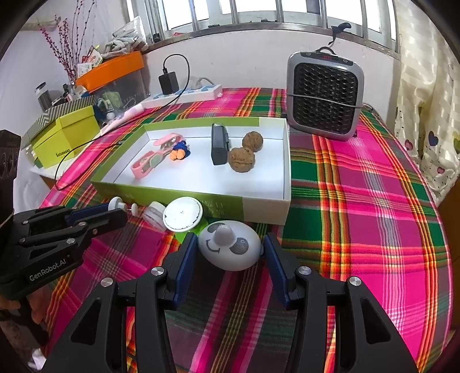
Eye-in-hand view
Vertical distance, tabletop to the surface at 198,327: 0 centimetres
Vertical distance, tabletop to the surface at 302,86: 8 centimetres
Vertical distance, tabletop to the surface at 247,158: 2 centimetres
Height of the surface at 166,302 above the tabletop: 6 centimetres
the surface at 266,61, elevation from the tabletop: 8 centimetres
